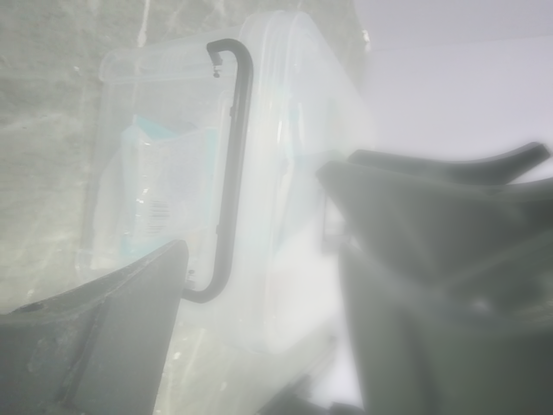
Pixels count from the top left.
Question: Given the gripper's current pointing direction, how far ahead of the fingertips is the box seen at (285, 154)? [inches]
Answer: 1.8 inches

